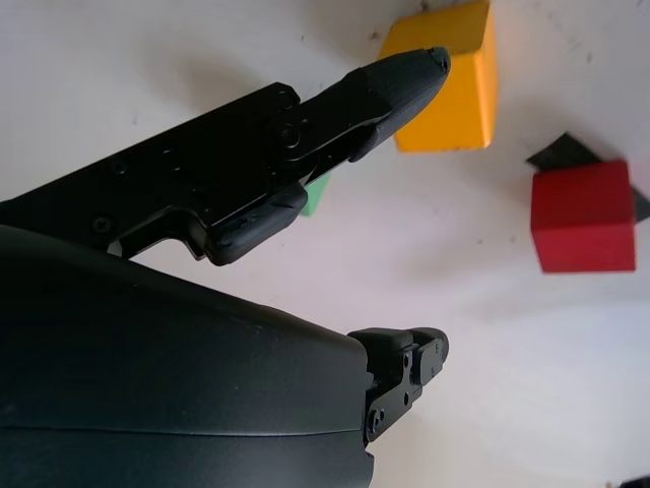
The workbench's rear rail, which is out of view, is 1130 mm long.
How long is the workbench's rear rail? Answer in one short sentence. The rear rail is 1130 mm long.
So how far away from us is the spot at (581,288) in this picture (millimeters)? It's 327 mm away.
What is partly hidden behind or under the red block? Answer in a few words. A flat black piece
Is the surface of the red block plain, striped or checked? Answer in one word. Plain
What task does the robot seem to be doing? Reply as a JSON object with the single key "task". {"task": "picking up or moving coloured blocks"}
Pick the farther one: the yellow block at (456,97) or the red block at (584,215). The red block is more distant.
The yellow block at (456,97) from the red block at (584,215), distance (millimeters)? I'd say 102 mm.
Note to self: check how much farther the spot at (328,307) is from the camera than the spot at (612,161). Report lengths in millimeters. 271 mm more distance.
